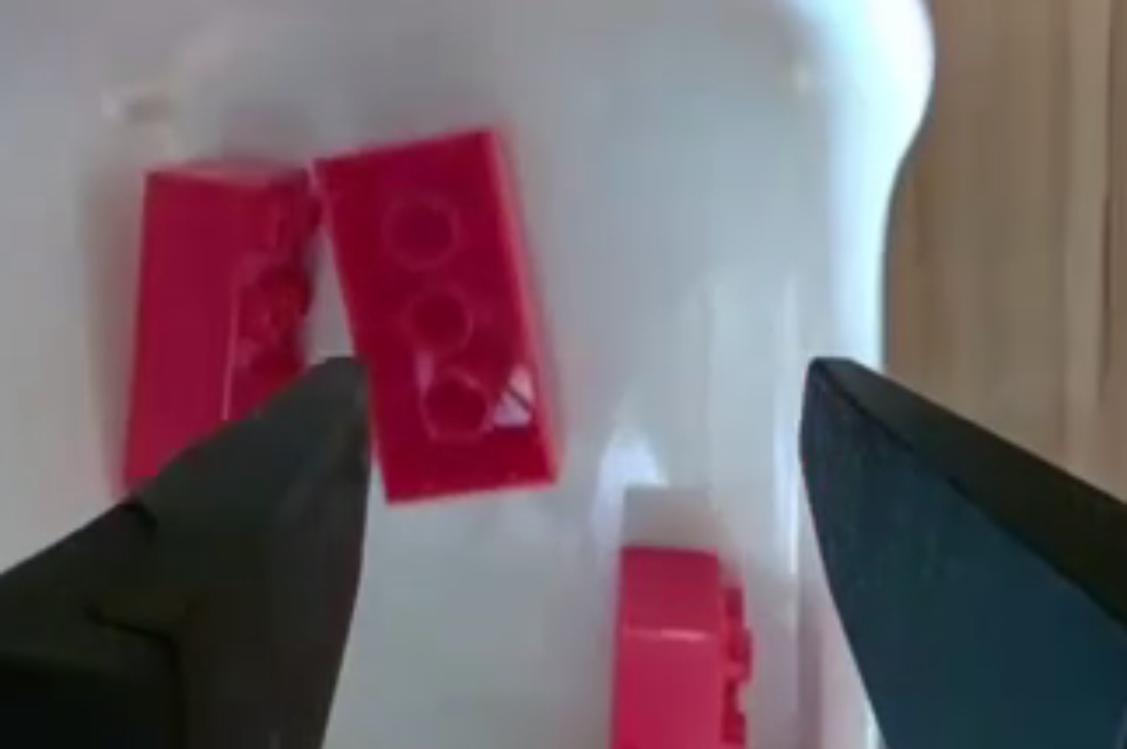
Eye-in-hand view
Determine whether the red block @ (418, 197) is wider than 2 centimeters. yes
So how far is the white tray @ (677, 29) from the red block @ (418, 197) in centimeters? about 5.9 centimeters
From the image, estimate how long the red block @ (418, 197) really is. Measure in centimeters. about 6.4 centimeters
